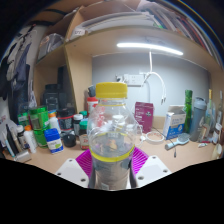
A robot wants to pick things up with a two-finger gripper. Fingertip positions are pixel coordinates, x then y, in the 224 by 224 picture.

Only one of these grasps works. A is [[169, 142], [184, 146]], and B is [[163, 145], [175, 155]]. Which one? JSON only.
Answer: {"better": "B", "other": "finger_hits_object"}

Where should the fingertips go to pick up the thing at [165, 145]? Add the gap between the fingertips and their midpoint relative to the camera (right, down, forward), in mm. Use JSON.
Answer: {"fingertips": [[162, 145], [178, 150]], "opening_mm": 83, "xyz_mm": [242, 153, 283]}

